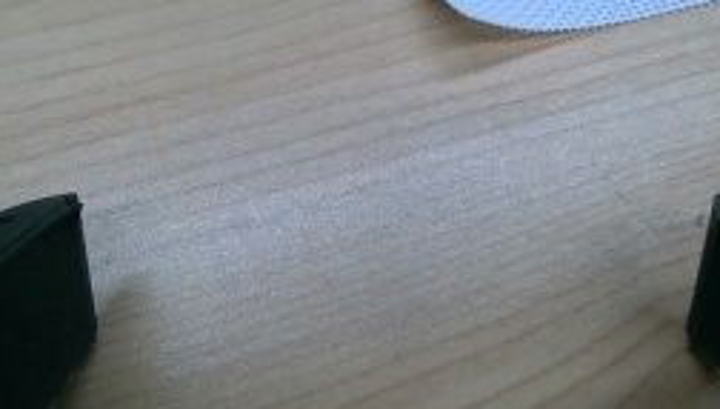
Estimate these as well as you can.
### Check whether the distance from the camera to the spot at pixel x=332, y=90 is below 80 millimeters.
no

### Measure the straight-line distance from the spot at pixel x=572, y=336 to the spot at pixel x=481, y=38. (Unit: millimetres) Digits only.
59

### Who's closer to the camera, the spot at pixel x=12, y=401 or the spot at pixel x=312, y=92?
spot at pixel x=12, y=401

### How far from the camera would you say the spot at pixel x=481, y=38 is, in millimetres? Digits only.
123

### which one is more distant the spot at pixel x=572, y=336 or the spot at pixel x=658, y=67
spot at pixel x=658, y=67

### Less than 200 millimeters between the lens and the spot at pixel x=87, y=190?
yes

